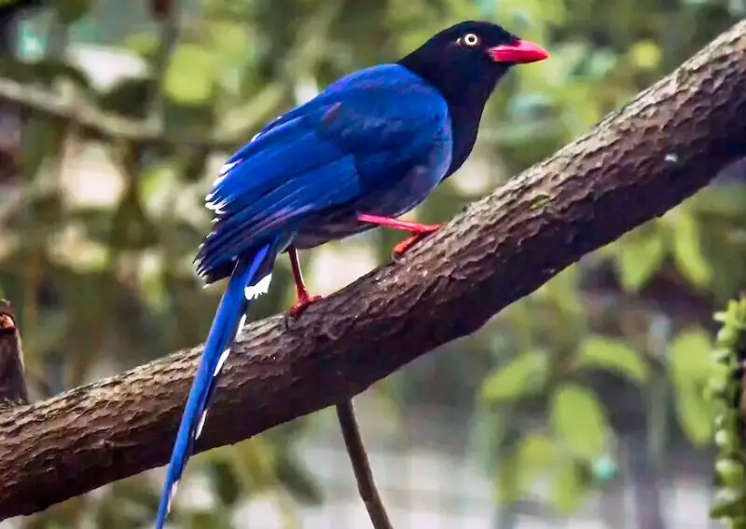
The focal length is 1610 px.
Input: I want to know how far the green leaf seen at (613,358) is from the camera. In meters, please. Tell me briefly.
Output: The camera is separated from the green leaf seen at (613,358) by 1.44 meters.
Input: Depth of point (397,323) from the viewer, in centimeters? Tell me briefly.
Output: The depth of point (397,323) is 93 centimeters.
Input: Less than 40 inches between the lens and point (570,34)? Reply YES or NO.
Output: NO
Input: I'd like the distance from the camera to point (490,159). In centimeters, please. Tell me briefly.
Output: Along the camera's viewing axis, point (490,159) is 150 centimeters out.
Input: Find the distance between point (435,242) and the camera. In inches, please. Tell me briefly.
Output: From the viewpoint of this photo, point (435,242) is 37 inches away.
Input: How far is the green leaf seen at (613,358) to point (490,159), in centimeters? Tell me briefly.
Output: The 3D distance between the green leaf seen at (613,358) and point (490,159) comes to 22 centimeters.
